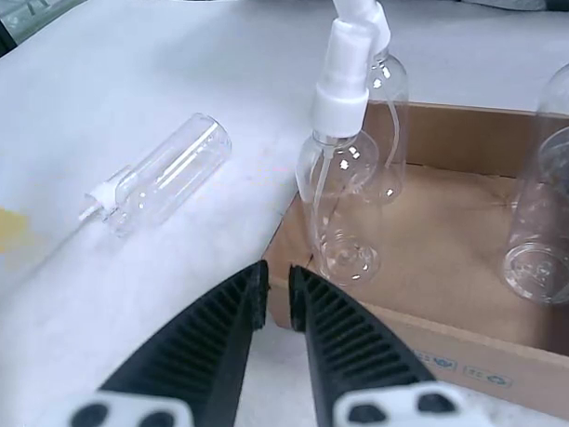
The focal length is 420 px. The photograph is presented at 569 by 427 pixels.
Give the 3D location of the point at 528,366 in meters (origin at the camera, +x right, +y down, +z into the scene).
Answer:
(0.093, 0.058, 0.157)

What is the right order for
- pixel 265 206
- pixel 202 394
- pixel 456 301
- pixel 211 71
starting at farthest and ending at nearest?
pixel 211 71 → pixel 265 206 → pixel 456 301 → pixel 202 394

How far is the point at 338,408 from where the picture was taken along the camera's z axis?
7.6cm

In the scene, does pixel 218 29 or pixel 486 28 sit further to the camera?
pixel 218 29

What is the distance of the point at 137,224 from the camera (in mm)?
320

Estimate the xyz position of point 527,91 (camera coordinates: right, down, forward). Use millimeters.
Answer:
(176, -88, 301)

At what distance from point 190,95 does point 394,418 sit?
0.39 m

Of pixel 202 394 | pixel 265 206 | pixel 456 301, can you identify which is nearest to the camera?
pixel 202 394

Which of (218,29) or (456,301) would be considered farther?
(218,29)

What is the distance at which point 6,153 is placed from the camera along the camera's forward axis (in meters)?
0.42

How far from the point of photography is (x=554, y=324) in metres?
0.21

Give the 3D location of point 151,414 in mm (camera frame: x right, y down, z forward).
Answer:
(-23, 35, 73)

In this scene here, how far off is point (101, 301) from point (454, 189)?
241 mm

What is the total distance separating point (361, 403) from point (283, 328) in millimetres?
167

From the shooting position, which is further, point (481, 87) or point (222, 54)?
point (222, 54)

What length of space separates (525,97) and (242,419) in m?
0.28

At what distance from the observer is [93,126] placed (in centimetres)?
41.8

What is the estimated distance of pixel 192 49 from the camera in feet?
1.53

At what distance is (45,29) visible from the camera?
0.61m

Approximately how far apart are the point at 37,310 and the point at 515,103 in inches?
14.15

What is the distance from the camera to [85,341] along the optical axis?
0.26 metres

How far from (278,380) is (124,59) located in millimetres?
424

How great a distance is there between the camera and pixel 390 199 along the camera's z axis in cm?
27.7
